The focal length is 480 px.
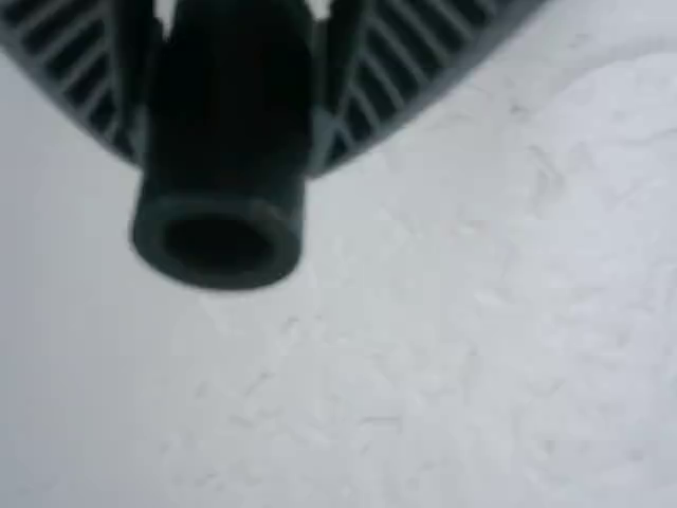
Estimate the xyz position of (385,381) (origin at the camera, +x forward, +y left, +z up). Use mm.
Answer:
(264, -29, -74)

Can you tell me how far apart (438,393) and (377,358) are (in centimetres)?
3.8

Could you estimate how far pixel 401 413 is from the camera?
0.26 metres

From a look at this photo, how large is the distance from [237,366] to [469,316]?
131 mm

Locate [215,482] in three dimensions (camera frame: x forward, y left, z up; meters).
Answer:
(0.272, 0.066, -0.133)

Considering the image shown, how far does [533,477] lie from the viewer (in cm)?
25.9

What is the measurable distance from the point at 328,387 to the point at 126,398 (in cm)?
11.5

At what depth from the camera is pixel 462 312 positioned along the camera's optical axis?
26.0cm

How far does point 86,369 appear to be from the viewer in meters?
0.28

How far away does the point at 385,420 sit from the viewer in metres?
0.26

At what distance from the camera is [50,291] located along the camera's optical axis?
0.899 ft

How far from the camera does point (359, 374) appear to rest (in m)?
0.26

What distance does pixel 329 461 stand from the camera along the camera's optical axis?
0.27m

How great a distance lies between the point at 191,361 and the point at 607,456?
23.1 cm
